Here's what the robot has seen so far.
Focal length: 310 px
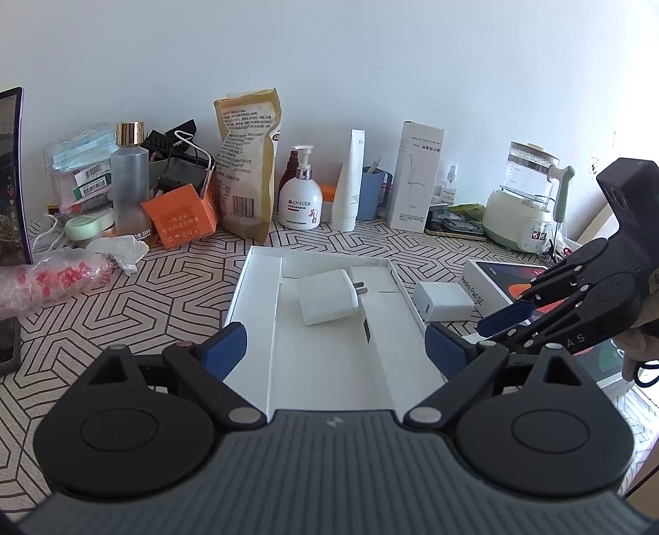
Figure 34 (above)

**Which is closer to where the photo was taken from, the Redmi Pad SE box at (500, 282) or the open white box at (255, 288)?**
the open white box

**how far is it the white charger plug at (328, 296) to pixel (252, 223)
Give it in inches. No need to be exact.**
8 in

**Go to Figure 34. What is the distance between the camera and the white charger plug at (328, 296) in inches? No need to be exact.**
12 in

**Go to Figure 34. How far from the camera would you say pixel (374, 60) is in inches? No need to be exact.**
22 in

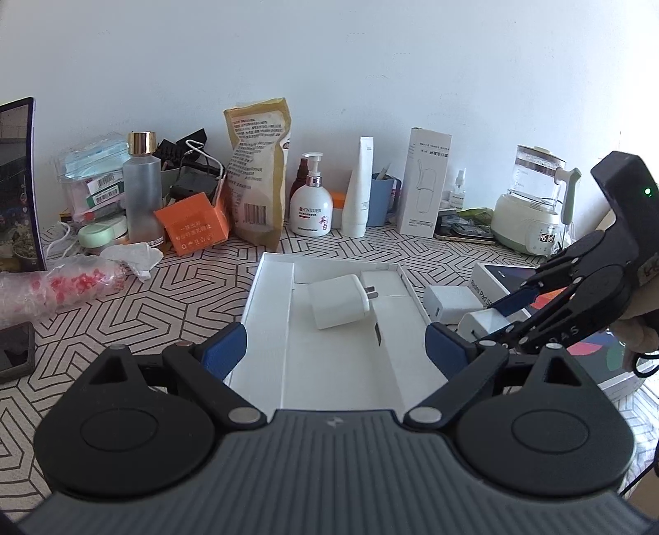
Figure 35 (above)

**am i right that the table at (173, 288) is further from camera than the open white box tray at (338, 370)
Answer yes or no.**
yes

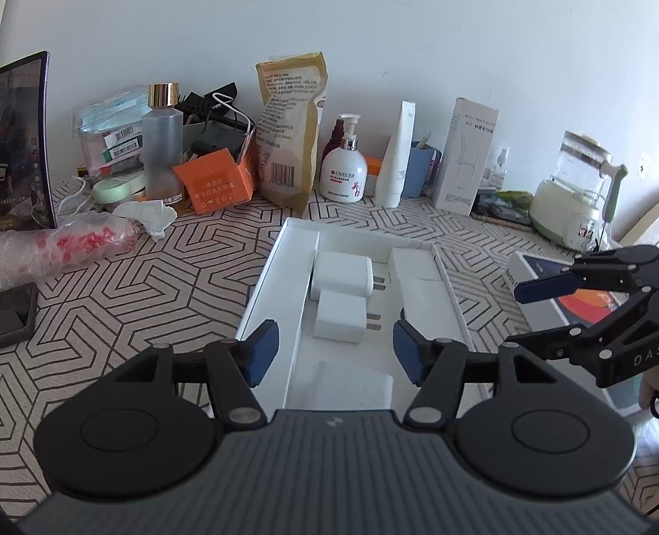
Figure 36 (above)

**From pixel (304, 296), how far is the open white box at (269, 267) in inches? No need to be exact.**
2 in

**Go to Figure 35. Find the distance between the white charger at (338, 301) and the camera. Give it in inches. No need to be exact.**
12 in

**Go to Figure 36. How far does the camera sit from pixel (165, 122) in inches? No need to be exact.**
12 in

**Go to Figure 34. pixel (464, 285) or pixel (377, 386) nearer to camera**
pixel (377, 386)

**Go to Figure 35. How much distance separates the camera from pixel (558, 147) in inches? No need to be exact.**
29 in

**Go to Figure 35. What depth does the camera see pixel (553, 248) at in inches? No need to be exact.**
22 in

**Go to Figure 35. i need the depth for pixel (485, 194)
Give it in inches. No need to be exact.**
29 in

